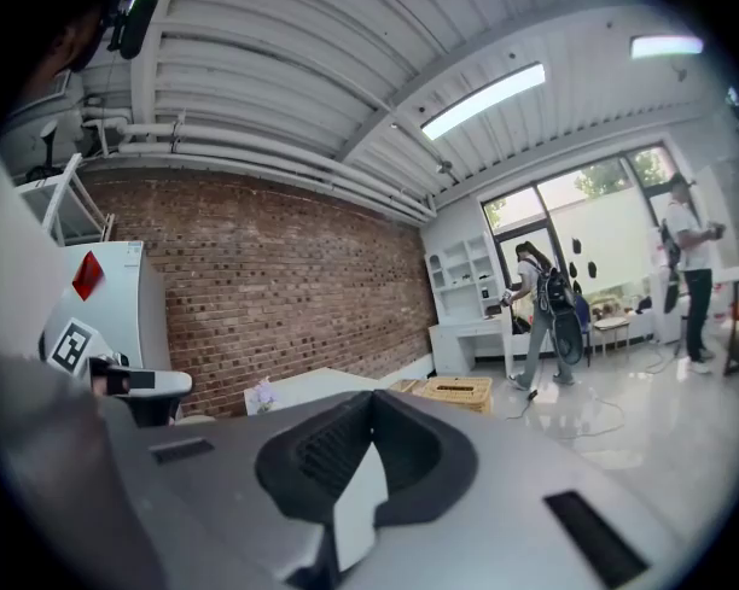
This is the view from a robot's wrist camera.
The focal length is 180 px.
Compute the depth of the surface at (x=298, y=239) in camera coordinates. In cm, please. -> Maybe 163.4 cm.
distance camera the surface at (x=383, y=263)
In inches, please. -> Approximately 92.6 in.
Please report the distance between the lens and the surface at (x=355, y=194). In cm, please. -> Its depth is about 205.5 cm.
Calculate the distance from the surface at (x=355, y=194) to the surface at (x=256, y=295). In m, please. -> Just about 1.593 m.
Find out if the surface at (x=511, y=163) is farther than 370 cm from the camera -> No.
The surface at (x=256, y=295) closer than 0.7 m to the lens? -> No.
